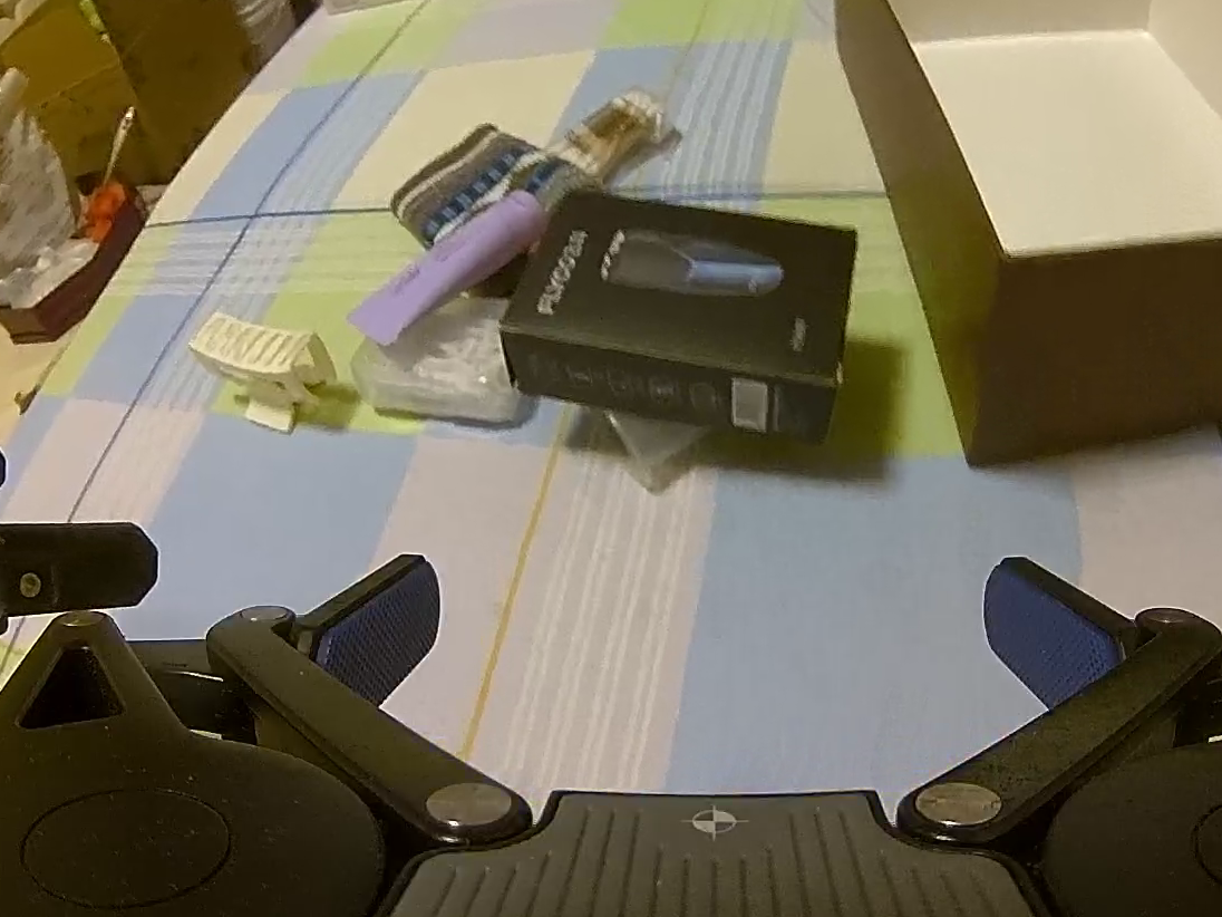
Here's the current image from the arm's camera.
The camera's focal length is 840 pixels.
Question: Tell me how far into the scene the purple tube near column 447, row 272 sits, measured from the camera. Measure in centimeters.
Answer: 38.7

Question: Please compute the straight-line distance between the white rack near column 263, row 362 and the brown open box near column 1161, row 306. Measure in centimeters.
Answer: 39.1

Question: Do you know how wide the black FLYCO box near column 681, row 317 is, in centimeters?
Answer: 8.8

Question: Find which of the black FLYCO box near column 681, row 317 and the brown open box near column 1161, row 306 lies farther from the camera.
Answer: black FLYCO box

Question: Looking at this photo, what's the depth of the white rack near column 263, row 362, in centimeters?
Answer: 36.8

